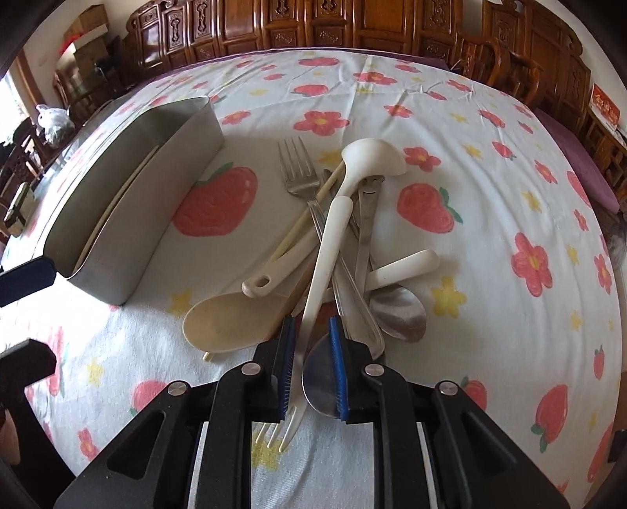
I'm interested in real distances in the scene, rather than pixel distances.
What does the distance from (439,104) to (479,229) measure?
0.733ft

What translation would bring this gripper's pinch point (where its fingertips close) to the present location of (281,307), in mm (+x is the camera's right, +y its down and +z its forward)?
(-18, -13, 2)

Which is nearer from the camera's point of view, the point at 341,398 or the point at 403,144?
the point at 341,398

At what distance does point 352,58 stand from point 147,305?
0.527 meters

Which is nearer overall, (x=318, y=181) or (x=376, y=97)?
(x=318, y=181)

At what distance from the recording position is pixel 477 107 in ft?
0.835

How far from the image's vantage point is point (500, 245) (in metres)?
0.146

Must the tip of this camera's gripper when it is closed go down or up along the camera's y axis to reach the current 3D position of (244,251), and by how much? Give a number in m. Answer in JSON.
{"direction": "up", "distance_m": 0.045}

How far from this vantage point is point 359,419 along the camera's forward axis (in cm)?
6.5

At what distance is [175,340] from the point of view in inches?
5.21

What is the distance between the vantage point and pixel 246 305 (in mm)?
126

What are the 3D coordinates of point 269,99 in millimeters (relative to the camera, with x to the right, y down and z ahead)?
(-56, -219, 263)

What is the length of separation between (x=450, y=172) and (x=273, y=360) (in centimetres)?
20.9

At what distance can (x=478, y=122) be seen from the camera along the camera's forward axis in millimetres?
229

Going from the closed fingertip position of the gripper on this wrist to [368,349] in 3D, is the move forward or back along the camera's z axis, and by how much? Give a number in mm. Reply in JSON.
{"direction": "back", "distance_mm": 36}

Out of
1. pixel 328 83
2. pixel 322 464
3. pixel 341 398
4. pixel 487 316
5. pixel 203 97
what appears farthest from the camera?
pixel 328 83

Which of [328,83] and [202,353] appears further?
[328,83]

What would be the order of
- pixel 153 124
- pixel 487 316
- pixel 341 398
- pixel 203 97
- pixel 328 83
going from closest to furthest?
pixel 341 398, pixel 487 316, pixel 203 97, pixel 153 124, pixel 328 83

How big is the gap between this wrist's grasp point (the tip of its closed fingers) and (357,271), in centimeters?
4.2

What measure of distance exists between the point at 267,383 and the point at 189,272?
111 mm

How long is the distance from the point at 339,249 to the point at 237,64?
1.796 feet

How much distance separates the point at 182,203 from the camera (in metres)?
0.186

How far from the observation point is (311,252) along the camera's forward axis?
6.03 inches

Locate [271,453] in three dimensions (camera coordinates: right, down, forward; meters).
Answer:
(-0.022, 0.103, 0.100)

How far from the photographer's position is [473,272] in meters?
0.139

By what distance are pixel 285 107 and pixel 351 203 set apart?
192 mm

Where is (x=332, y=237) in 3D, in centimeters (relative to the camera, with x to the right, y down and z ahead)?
(1.1, -1.5, 13.6)
